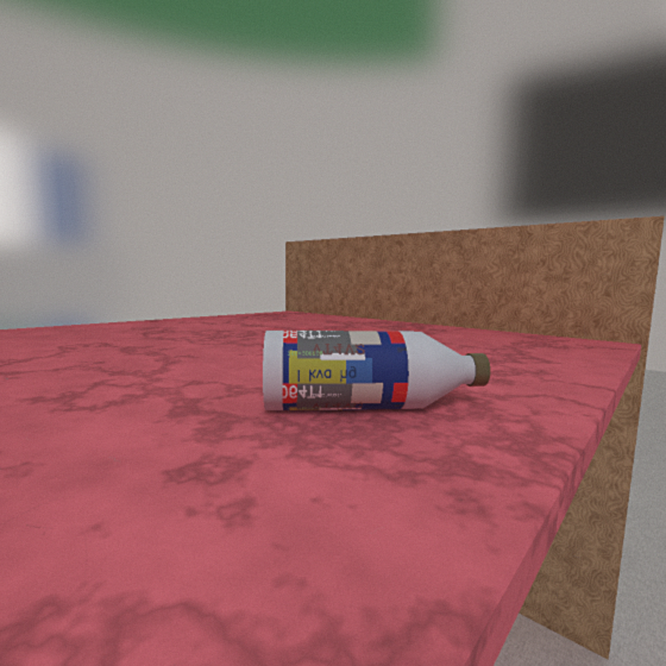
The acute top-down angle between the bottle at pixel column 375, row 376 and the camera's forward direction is 85 deg.
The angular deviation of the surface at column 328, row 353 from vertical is 36 deg.
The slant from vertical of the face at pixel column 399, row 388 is 13 deg.
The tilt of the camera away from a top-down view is 82 deg.
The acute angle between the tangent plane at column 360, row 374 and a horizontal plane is 83 deg.
